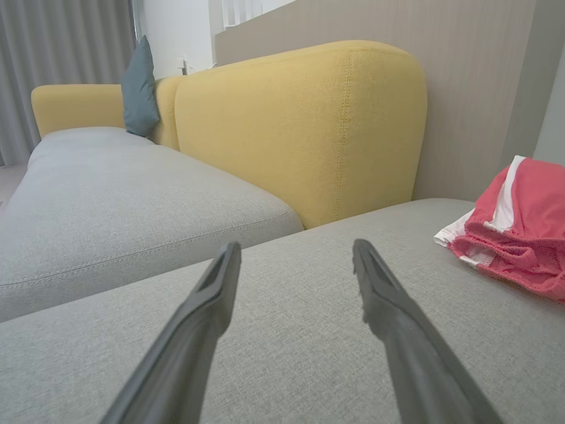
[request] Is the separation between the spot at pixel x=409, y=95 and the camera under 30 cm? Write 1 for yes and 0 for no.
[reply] 0
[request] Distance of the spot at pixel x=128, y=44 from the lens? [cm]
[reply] About 306.0 cm
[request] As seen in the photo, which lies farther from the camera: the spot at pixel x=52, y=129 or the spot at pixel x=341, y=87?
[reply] The spot at pixel x=52, y=129
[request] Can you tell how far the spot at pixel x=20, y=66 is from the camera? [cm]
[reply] About 263.8 cm
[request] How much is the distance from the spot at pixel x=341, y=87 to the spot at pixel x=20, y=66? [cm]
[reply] About 342.8 cm
